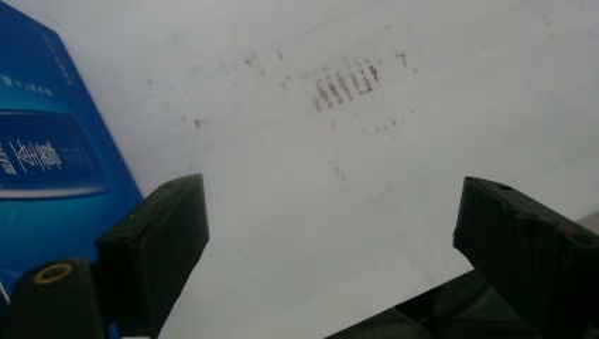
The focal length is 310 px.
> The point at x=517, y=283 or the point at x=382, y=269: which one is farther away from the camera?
The point at x=382, y=269
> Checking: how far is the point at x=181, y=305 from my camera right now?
30.9 cm
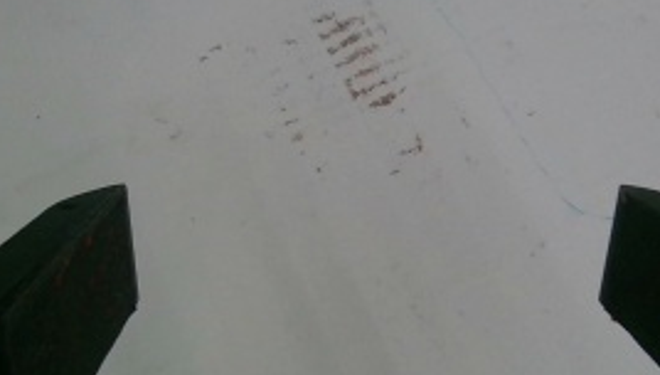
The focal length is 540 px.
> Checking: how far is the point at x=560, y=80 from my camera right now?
31.9 cm
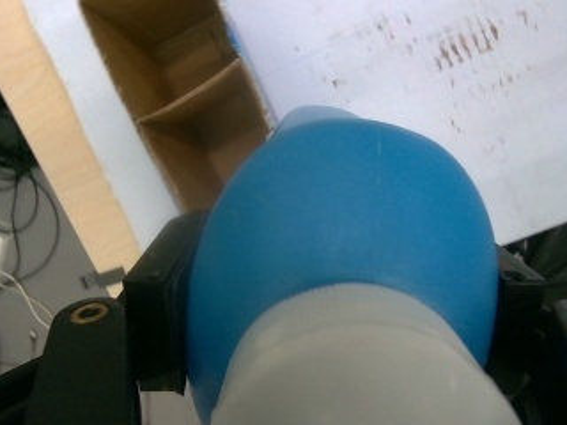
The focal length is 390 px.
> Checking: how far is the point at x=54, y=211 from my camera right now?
122.3 cm
